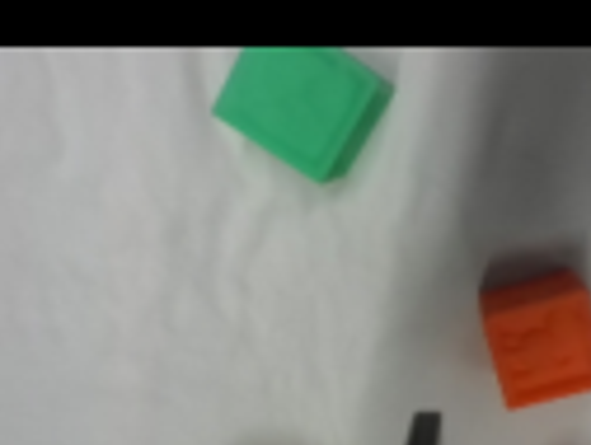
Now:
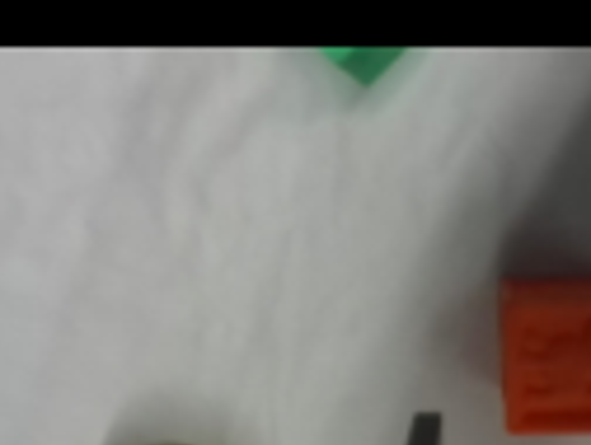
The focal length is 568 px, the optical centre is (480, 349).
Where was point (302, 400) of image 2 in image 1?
[353, 416]
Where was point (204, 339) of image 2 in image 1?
[269, 388]
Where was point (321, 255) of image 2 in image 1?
[340, 306]
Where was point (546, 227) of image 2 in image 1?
[503, 245]
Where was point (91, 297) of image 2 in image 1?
[180, 377]
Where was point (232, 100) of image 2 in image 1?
[247, 210]
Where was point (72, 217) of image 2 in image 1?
[153, 323]
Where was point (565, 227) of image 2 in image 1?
[518, 242]
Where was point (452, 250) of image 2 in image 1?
[437, 279]
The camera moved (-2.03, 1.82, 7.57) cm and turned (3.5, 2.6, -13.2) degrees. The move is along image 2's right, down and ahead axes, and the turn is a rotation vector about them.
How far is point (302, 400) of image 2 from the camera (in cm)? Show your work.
Match in image 1: (353, 416)
Lens distortion: small
With the camera's turn undone = (353, 416) rotated by (-3.5, -2.6, 13.2) degrees = (309, 418)
Parallax in y = 418 - 400 = 18 px
Pixels from centre = 418 - 349 = 69 px
Depth = (focal length × move down - pixels from centre × move ahead) / parallax = (568 × 1.82 - 69 × 7.57) / 18 = (1033.76 - 522.33) / 18 = 511.43 / 18 = 28.4 cm
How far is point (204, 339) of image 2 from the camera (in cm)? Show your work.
Match in image 1: (269, 388)
Lens distortion: small
With the camera's turn undone = (269, 388) rotated by (-3.5, -2.6, 13.2) degrees = (231, 370)
Parallax in y = 370 - 339 = 31 px
Pixels from centre = 370 - 349 = 21 px
Depth = (focal length × move down - pixels from centre × move ahead) / parallax = (568 × 1.82 - 21 × 7.57) / 31 = (1033.76 - 158.97) / 31 = 874.79 / 31 = 28.2 cm
